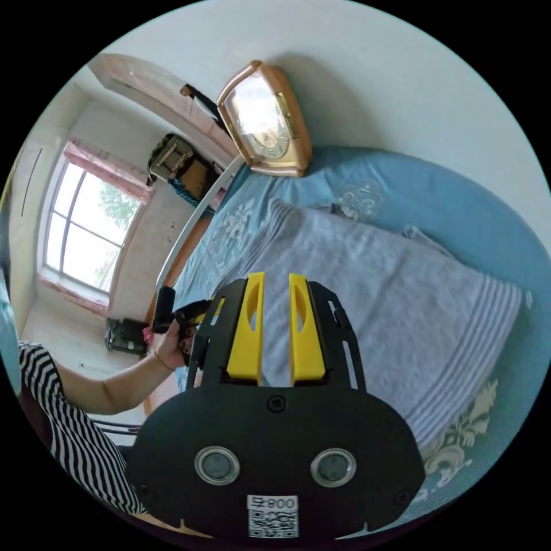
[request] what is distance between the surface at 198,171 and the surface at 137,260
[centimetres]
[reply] 197 centimetres
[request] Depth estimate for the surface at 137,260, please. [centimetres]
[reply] 223 centimetres
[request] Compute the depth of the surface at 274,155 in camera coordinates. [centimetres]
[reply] 44 centimetres
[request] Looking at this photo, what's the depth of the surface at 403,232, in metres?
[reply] 0.21 metres
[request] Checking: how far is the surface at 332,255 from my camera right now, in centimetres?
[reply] 27 centimetres
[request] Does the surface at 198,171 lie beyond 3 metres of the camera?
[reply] no
